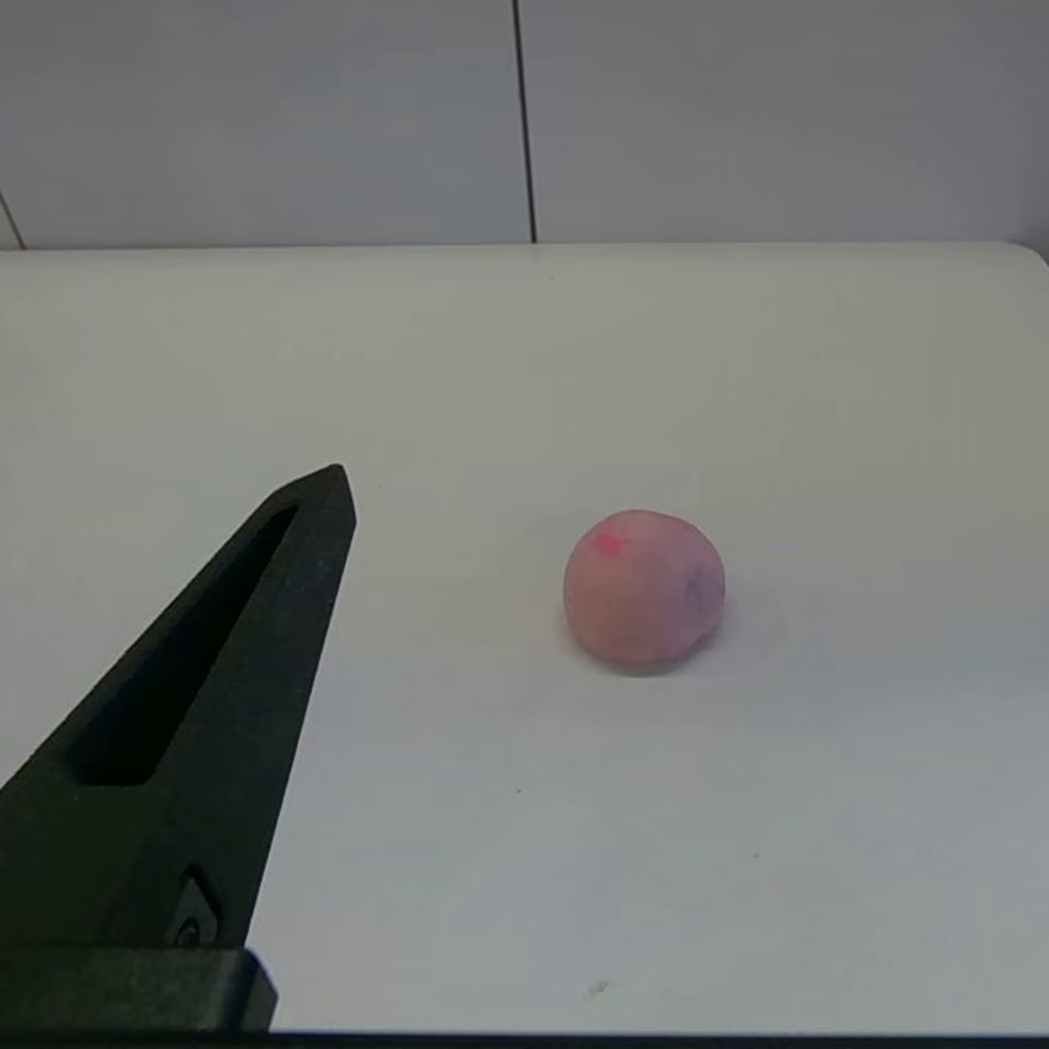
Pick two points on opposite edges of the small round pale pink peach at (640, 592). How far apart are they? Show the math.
Real size ≈ 5.8 cm
Opposite edges: (563, 592), (726, 592)
Apparent size = 726 - 563 = 163 px
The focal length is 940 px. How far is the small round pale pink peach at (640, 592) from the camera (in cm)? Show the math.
Distance from the camera = focal length · real size / apparent size = 940 · 5.8 / 163 = 33.4 cm
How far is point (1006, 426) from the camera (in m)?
0.473
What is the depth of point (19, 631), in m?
0.371
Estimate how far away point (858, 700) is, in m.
0.333
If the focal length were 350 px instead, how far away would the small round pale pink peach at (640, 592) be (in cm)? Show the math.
Distance from the camera = focal length · real size / apparent size = 350 · 5.8 / 163 = 12.5 cm
